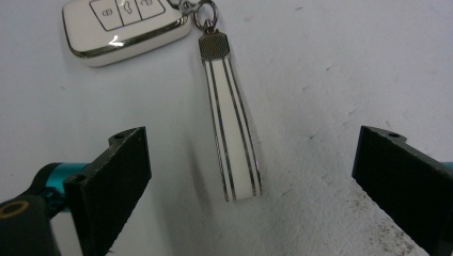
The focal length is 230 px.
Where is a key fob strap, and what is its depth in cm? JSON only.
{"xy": [230, 121], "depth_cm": 11.7}
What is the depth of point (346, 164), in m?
0.120
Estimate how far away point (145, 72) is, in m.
0.133
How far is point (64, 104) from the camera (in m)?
0.130
